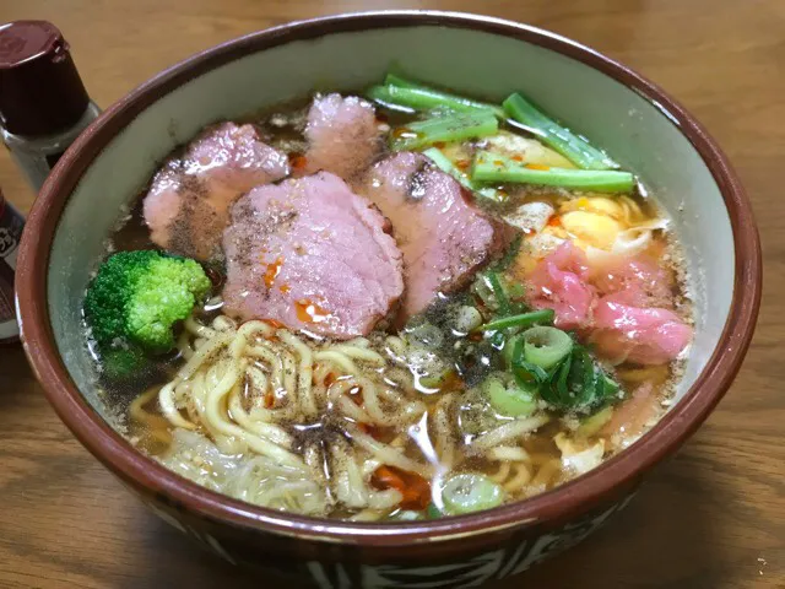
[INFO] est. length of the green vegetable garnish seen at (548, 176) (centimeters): 4.9
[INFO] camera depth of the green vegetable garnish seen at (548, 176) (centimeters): 35.4
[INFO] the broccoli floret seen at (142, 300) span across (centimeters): 3.3
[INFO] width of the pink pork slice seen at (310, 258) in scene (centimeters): 5.2
